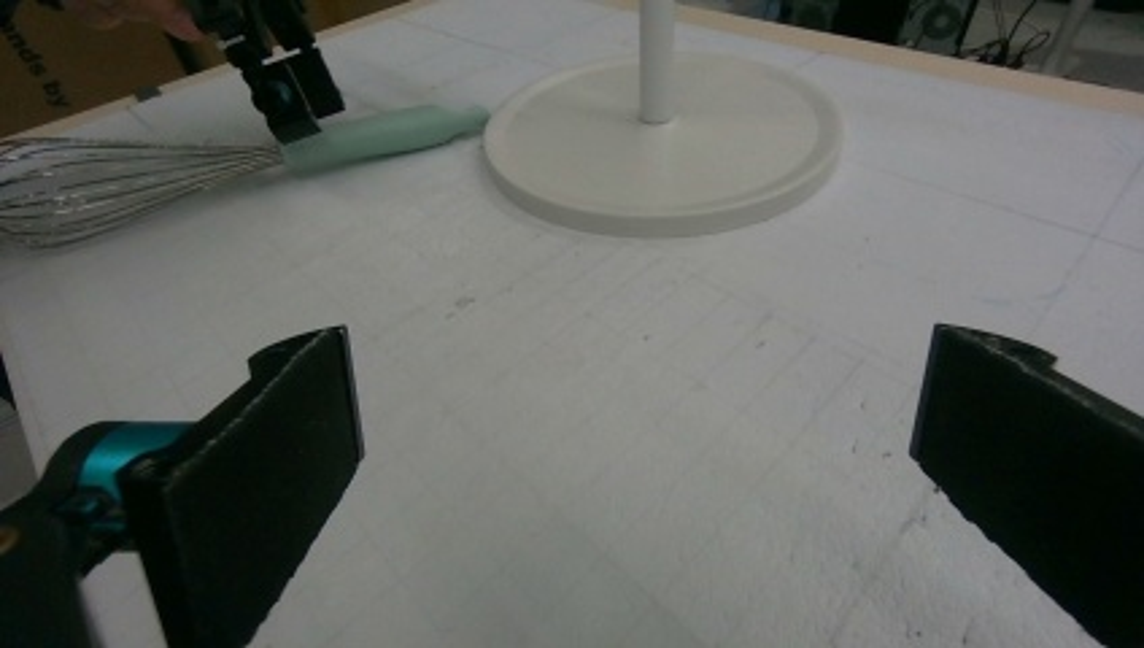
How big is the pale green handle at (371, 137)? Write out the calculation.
True size ≈ 12.4 cm
Endpoints: (285, 155), (486, 114)
Size in the image = sqrt((486 - 285)^2 + (155 - 114)^2) = 205 px
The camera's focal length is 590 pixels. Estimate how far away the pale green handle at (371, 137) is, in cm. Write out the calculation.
Depth = focal length * true size / size in the image = 590 * 12.4 / 205 = 35.7 cm
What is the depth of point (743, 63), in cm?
39.8
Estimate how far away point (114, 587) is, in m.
0.181
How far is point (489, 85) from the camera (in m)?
0.436
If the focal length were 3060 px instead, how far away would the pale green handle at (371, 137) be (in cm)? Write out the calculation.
Depth = focal length * true size / size in the image = 3060 * 12.4 / 205 = 185.1 cm
